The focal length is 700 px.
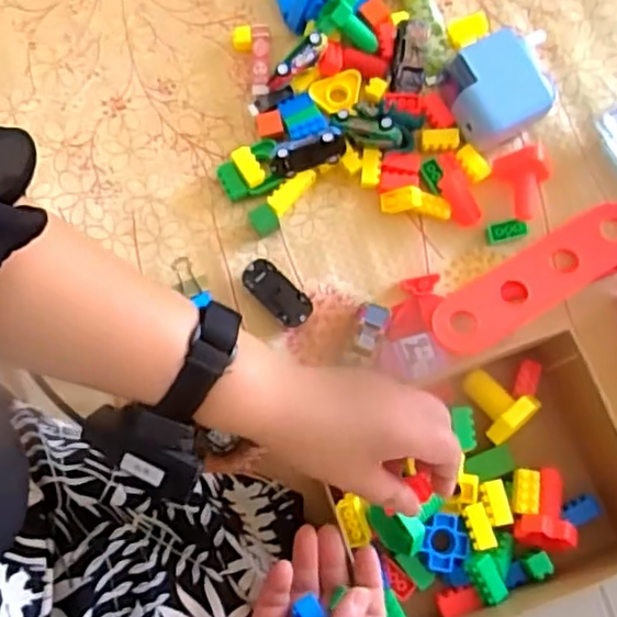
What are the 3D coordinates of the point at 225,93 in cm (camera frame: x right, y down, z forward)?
(-7.6, -19.7, 63.0)

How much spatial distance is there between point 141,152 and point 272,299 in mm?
184

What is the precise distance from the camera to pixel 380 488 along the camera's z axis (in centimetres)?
42.8

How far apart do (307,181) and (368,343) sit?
15.1cm

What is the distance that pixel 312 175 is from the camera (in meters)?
0.612

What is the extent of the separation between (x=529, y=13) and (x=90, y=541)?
0.581 meters

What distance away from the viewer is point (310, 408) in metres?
0.395

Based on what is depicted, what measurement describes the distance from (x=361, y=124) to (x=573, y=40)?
22.4 centimetres

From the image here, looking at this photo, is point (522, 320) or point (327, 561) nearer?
point (327, 561)

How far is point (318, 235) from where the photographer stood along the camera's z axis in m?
0.607

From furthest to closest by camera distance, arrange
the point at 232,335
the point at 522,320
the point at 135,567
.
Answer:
the point at 522,320
the point at 135,567
the point at 232,335

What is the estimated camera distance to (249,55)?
2.066ft

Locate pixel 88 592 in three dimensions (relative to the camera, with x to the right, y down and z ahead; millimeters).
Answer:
(-129, 166, 406)

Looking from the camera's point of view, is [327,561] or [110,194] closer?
[327,561]

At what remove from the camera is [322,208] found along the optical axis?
2.016 ft

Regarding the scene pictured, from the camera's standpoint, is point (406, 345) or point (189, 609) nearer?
point (189, 609)

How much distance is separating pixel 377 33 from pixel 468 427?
351mm

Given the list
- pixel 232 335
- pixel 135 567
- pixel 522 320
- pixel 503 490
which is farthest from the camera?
pixel 522 320

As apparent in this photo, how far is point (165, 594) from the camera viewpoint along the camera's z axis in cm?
42.7

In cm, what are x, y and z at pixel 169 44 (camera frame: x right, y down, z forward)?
(-12.9, -24.6, 63.8)

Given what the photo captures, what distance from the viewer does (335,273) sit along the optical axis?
23.70 inches

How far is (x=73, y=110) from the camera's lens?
0.613m

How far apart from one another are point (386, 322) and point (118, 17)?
377 millimetres
